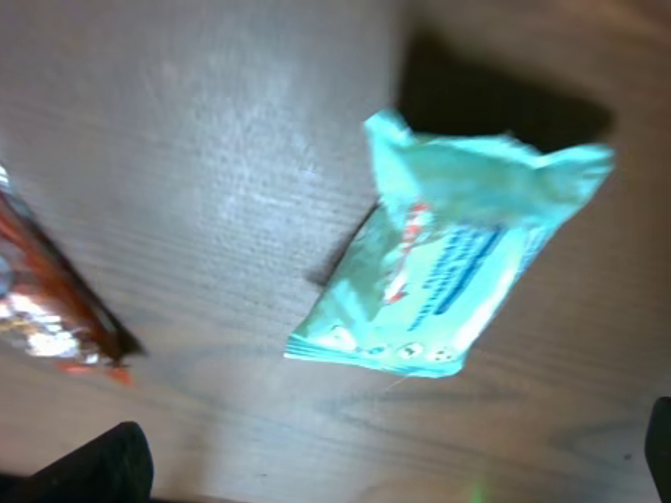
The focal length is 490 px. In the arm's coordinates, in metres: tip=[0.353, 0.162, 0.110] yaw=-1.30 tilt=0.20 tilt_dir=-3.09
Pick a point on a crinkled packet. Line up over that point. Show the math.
Crinkled packet: at (481, 196)
Spot straight below the gripper: (396, 228)
Gap right in the picture ≈ 0.026 m
Gap up in the picture ≈ 0.011 m
Picture right, in the arm's axes = (cos(yaw), sin(yaw)) = (cos(-1.30), sin(-1.30)) = (0.267, -0.964)
Picture up, in the arm's axes = (-sin(yaw), cos(yaw)) = (0.964, 0.267)
Move = gap right * picture right + gap up * picture up = 0.026 * (0.267, -0.964) + 0.011 * (0.964, 0.267) = (0.018, -0.022) m
Target = tip + move = (0.353, 0.162) + (0.018, -0.022) = (0.371, 0.140) m
Length of the move = sqrt(0.018^2 + (-0.022)^2) = 0.028 m
Lined up to begin with (within 0.02 m)? 0.028 >= 0.02, so no
